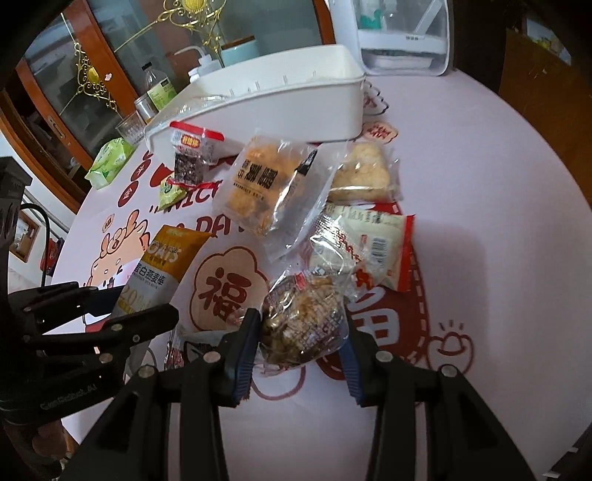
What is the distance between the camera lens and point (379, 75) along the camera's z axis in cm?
34.9

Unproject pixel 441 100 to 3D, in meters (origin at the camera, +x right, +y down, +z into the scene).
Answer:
(0.261, -0.278, 0.273)

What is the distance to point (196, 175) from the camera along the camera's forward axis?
0.24 metres

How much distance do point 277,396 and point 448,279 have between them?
15.7cm

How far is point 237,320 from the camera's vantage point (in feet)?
0.56

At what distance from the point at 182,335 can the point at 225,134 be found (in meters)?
0.23

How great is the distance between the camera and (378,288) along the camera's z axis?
0.16 m

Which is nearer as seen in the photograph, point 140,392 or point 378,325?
point 140,392

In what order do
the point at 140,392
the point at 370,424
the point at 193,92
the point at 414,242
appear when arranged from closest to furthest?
the point at 140,392
the point at 370,424
the point at 414,242
the point at 193,92

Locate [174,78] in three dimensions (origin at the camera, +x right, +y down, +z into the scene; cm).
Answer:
(-37.2, -53.9, 45.5)

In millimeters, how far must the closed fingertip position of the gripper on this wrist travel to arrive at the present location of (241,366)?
56

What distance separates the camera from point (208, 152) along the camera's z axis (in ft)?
0.74

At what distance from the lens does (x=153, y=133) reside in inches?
8.78

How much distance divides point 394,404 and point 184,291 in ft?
0.65

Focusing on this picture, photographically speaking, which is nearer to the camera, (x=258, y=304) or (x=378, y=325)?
(x=378, y=325)

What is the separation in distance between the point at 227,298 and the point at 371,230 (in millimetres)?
130

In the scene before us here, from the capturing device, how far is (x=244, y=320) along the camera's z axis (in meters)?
0.11

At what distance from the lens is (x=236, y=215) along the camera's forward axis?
7.25 inches

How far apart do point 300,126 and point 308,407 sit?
0.27 metres

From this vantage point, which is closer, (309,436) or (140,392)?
(140,392)

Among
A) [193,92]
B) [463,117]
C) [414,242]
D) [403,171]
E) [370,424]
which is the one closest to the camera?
[370,424]

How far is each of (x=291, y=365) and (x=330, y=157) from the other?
0.14 metres

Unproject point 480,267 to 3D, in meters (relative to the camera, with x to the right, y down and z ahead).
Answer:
(0.156, 0.011, 0.145)

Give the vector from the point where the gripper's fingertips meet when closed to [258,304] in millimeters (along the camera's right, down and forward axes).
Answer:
(-32, 3, 45)

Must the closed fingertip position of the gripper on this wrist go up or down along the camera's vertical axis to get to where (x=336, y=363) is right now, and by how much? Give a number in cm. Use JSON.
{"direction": "down", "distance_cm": 3.9}

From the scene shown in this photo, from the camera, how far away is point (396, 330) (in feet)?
0.47

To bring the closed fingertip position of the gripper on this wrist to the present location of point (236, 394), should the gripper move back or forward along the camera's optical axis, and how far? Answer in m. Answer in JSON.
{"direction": "back", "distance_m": 0.063}
